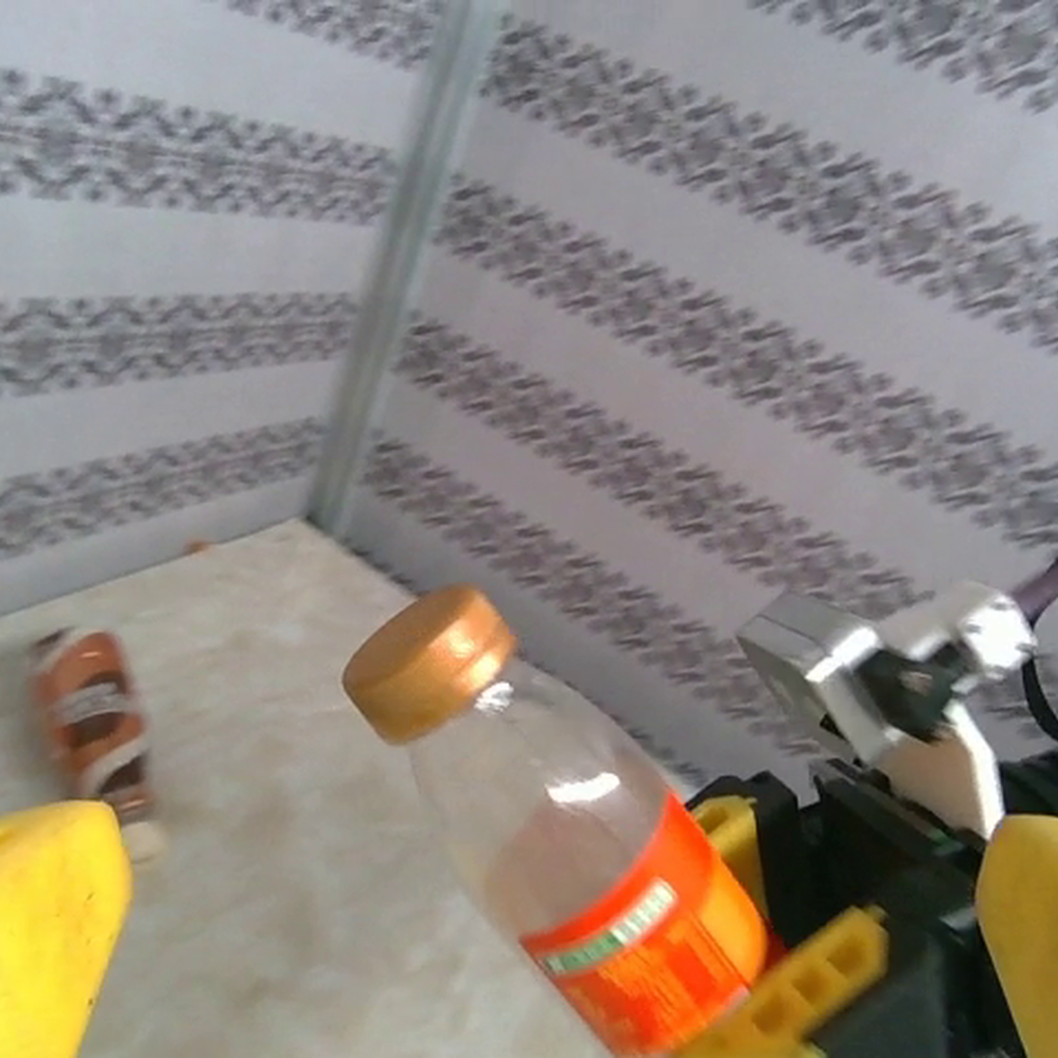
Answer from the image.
- If the robot finishes with the brown bottle @ (89,706) and moves on to the gold cap @ (426,660), is its sideways motion in the image to the left or right?
a. right
b. left
- a
- Relative to the brown bottle @ (89,706), does the gold cap @ (426,660) belong to the foreground or the background of the shot?
a. the foreground
b. the background
- a
- A speaker who always confuses left and right asks for 'the right one' of the brown bottle @ (89,706) and the gold cap @ (426,660) in this picture. Which do they actually want, the gold cap @ (426,660) or the brown bottle @ (89,706)?
a. the gold cap
b. the brown bottle
- b
